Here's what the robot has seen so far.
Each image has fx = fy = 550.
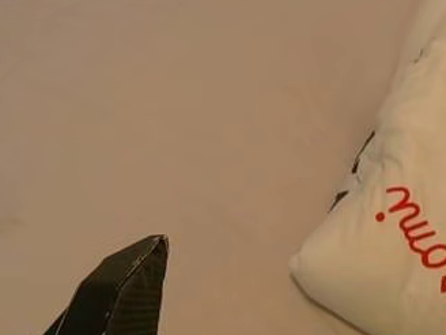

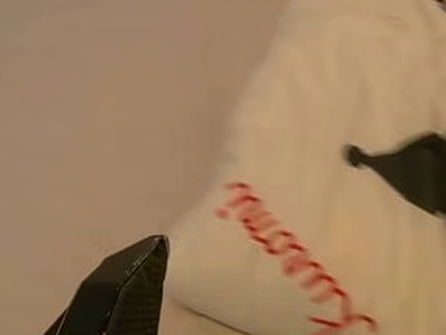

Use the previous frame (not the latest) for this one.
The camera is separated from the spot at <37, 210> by 0.510 metres.
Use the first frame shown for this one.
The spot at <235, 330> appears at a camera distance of 0.431 metres.
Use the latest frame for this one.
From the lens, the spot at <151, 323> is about 0.099 metres away.
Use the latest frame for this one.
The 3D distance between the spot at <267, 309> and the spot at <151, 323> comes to 0.329 metres.
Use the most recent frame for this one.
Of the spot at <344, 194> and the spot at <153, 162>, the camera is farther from the spot at <153, 162>.
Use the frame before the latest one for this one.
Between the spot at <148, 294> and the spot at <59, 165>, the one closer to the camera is the spot at <148, 294>.
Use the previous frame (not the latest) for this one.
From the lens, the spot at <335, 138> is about 0.545 metres away.
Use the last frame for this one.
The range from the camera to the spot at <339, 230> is 0.407 metres.
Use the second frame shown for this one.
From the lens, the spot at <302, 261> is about 0.403 metres away.
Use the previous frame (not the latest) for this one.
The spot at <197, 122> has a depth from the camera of 0.566 metres.
